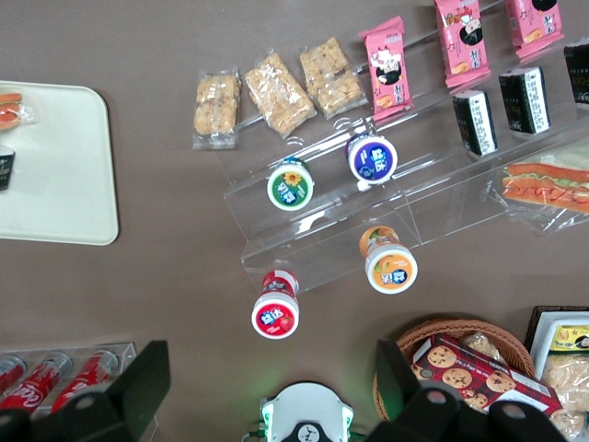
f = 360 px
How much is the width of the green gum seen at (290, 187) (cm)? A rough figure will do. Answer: about 6 cm
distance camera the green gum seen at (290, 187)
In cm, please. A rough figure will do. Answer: about 43 cm
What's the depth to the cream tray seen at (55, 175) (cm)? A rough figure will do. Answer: about 60 cm
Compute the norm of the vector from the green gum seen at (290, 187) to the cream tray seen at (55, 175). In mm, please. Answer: about 440 mm
